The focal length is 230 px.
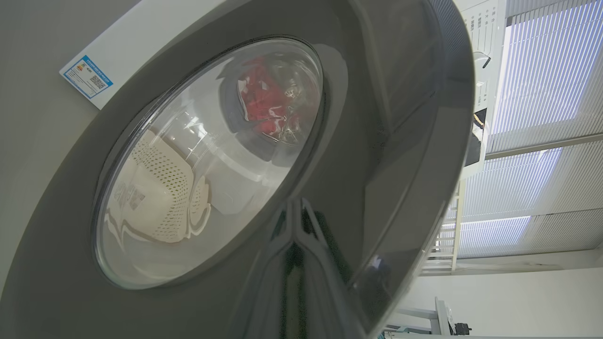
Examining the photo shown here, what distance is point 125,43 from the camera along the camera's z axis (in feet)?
1.285

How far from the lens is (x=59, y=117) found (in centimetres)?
46.6

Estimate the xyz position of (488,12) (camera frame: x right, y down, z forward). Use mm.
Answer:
(253, -205, 292)

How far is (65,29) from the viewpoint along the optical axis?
16.43 inches

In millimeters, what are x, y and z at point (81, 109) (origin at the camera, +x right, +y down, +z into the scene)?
(-510, -127, 505)

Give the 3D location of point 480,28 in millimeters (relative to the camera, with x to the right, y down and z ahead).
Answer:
(251, -190, 306)

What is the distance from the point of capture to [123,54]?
41.1 centimetres

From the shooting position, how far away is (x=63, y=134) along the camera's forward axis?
0.470m

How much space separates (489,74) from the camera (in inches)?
14.17

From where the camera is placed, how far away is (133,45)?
0.393m

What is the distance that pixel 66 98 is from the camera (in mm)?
482

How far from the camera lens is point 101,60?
0.429m
